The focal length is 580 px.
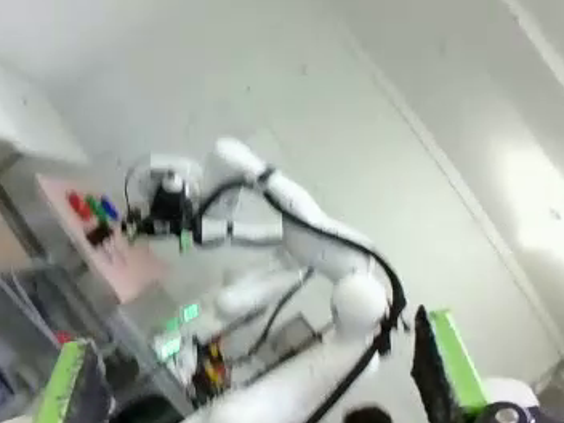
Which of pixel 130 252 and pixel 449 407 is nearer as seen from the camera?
pixel 449 407

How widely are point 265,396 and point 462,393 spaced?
95.8cm

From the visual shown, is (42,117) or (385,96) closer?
(42,117)

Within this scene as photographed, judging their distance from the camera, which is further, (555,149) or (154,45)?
(154,45)

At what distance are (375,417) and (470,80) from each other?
1.721 metres

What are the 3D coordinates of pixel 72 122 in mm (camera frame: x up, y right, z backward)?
(579, -1365, -3610)

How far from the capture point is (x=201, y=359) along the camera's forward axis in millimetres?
2346

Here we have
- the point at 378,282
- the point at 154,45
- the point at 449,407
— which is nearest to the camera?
the point at 449,407

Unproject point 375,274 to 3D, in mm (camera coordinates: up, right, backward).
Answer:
(-115, 170, -1042)

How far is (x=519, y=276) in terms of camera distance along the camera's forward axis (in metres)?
3.962

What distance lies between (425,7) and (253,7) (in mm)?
1333

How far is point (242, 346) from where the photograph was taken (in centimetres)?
268.4

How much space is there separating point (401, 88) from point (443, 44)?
0.840 m

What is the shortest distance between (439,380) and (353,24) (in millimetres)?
3648

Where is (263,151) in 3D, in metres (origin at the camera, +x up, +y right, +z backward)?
(0.385, -0.116, -3.723)

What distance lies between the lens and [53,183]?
7.330ft

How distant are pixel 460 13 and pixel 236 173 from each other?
181.0cm

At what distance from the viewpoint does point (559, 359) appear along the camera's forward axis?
4075 mm

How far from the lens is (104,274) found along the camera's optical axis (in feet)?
7.064

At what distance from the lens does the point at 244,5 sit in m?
3.599

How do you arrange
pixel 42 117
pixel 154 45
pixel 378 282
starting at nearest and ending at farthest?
1. pixel 378 282
2. pixel 42 117
3. pixel 154 45

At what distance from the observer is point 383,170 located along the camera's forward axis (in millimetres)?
3789

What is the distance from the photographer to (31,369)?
32.80 inches
